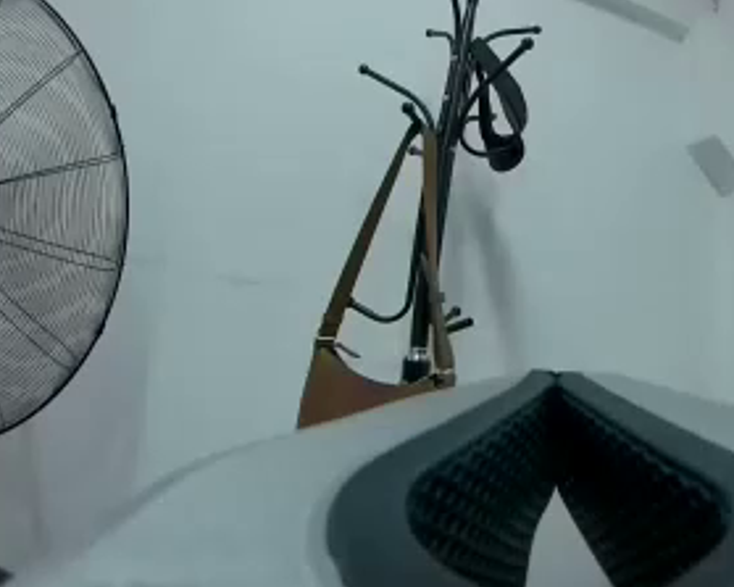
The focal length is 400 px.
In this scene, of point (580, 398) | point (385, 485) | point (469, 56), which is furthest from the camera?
point (469, 56)

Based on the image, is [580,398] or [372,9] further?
[372,9]

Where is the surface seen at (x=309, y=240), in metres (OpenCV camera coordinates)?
(-0.138, -0.120, 1.000)

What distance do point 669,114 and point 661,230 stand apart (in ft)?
1.45

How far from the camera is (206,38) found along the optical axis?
1.00 m

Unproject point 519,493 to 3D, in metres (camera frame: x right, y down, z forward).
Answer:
(0.033, 0.051, 0.094)

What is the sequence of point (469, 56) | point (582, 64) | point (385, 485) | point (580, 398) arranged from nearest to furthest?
point (385, 485) < point (580, 398) < point (469, 56) < point (582, 64)

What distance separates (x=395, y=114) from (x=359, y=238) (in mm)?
485

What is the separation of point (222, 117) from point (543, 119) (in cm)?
86.6

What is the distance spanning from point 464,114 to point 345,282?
1.199 ft

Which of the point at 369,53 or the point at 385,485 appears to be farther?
the point at 369,53

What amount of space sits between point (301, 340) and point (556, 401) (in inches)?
36.62

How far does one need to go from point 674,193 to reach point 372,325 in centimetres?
101.7

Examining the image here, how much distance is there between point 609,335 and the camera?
3.256 ft

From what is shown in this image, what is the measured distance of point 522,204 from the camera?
0.99m

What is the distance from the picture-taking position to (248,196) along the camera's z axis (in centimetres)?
99.9

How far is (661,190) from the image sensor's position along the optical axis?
98.3cm

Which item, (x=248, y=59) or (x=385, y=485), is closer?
(x=385, y=485)

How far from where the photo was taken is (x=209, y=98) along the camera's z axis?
99.9 centimetres

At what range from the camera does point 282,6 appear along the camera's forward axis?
3.246ft

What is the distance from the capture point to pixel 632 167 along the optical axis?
0.98 metres

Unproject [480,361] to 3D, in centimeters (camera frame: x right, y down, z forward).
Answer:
(26.8, 17.8, 99.6)

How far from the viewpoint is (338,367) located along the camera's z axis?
2.249 ft
